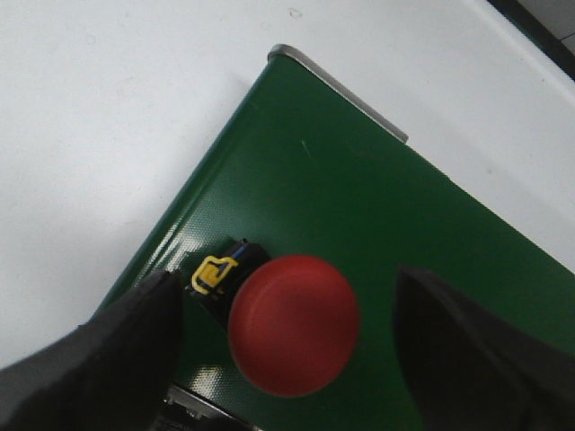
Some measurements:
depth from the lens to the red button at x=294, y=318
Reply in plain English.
I'd estimate 128 mm.
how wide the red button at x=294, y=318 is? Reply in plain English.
The red button at x=294, y=318: about 40 mm.
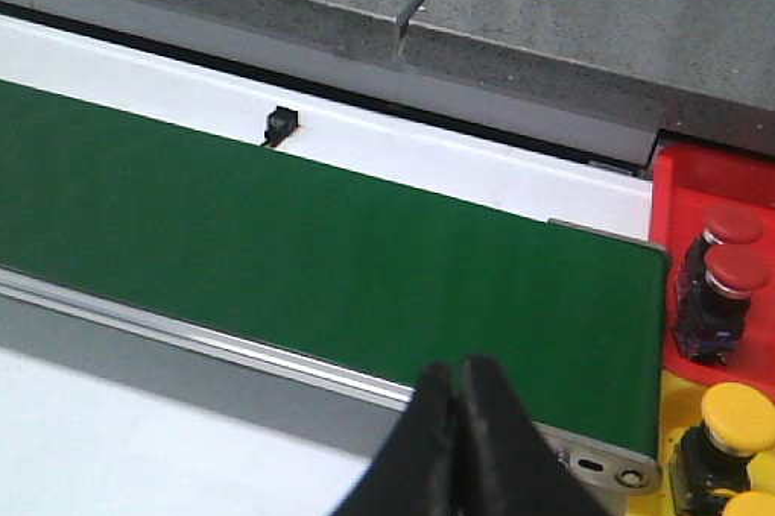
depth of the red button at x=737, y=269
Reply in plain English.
I'd estimate 442 mm.
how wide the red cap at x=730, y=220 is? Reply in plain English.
The red cap at x=730, y=220: about 35 mm.
